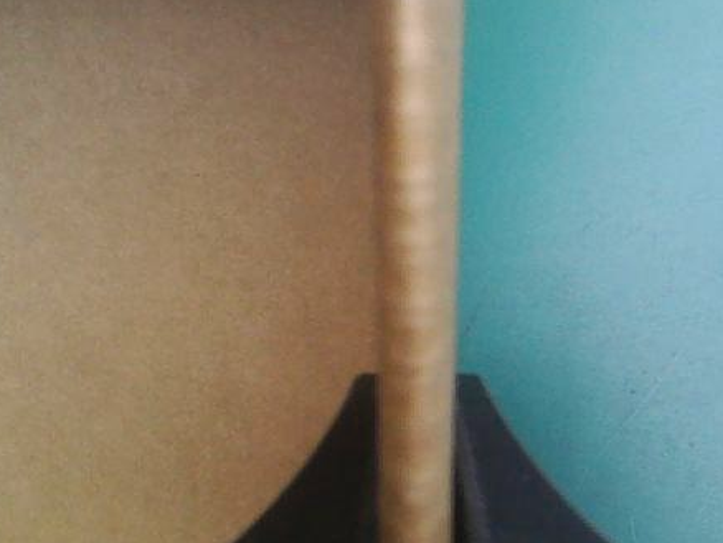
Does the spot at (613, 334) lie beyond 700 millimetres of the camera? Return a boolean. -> False
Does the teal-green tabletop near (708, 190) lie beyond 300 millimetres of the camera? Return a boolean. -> True
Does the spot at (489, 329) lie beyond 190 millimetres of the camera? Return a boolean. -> True
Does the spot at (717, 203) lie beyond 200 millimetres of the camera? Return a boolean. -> True
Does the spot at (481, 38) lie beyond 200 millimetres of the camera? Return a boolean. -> True
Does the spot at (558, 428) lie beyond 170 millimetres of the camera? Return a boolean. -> True
